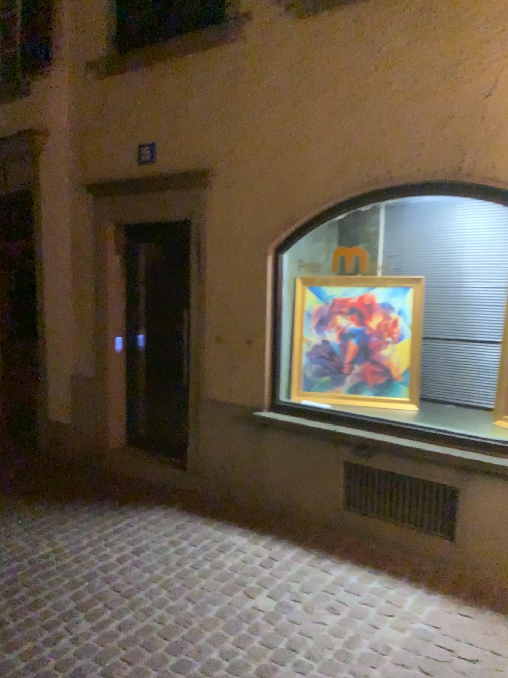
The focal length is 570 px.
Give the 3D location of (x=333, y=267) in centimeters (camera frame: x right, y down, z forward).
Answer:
(50, -40, 356)

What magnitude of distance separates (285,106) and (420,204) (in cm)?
120

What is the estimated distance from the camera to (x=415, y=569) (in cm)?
311

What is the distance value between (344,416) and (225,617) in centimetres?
145

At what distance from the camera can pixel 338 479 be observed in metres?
3.63

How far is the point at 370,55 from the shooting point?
3.28m

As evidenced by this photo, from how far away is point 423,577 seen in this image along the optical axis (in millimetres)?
3037

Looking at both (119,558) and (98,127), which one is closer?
(119,558)

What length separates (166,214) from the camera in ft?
14.1

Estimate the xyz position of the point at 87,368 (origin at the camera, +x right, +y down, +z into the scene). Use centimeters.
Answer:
(-143, 32, 491)

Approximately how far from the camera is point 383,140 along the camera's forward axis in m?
3.25

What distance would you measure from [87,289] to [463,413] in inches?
125

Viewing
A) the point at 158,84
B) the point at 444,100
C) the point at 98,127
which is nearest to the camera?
the point at 444,100

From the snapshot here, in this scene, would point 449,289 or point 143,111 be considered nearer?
point 449,289

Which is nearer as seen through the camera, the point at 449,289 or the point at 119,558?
the point at 119,558

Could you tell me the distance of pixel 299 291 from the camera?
4.06 meters

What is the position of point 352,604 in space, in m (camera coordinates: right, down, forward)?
(0.49, 1.34, 2.81)

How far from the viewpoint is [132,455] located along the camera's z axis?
4.89 m

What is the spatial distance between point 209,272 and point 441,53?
2001 millimetres

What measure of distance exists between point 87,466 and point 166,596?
214 centimetres

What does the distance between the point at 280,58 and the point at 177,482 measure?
10.1ft

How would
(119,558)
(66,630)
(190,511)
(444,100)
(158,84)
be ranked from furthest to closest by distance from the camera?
(158,84) > (190,511) > (119,558) > (444,100) > (66,630)

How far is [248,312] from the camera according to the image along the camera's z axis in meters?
3.92
